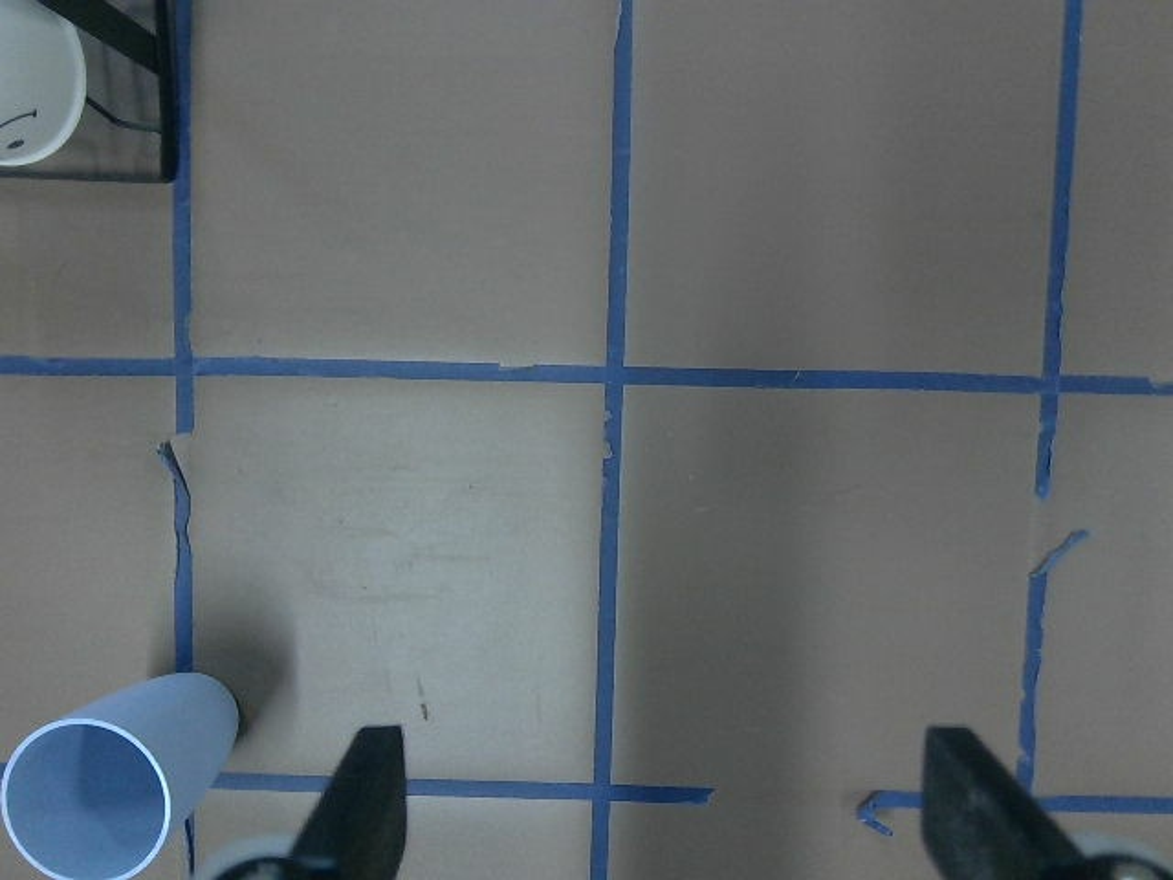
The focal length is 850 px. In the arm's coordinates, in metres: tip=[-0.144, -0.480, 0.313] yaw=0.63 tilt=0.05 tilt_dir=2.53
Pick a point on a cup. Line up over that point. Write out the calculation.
Cup: at (99, 787)
Where the gripper would land: (623, 512)
Error right in the picture ≈ -0.273 m
Error up in the picture ≈ -0.135 m
Picture right, in the arm's axes = (cos(yaw), sin(yaw)) = (cos(0.63), sin(0.63)) = (0.808, 0.589)
Picture up, in the arm's axes = (-sin(yaw), cos(yaw)) = (-0.589, 0.808)
Move = error right * picture right + error up * picture up = -0.273 * (0.808, 0.589) + (-0.135) * (-0.589, 0.808) = (-0.141, -0.270) m
Goal = tip + move = (-0.144, -0.480) + (-0.141, -0.270) = (-0.285, -0.750) m
Length of the move = sqrt((-0.141)^2 + (-0.270)^2) = 0.305 m
Already lined up (within 0.02 m)? 0.305 >= 0.02, so no
